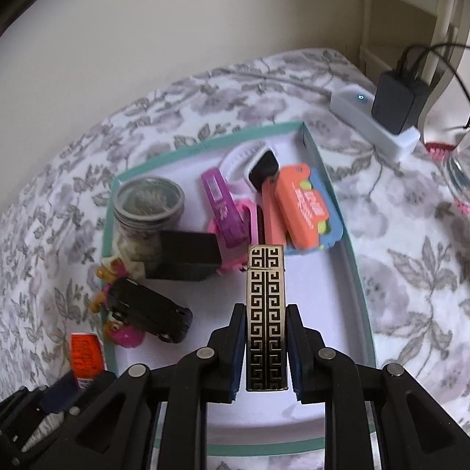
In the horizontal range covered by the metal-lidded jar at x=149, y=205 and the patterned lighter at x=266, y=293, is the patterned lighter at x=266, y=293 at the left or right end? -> right
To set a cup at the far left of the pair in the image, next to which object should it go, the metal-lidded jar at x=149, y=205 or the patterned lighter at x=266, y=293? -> the metal-lidded jar
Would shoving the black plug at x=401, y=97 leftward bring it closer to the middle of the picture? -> yes
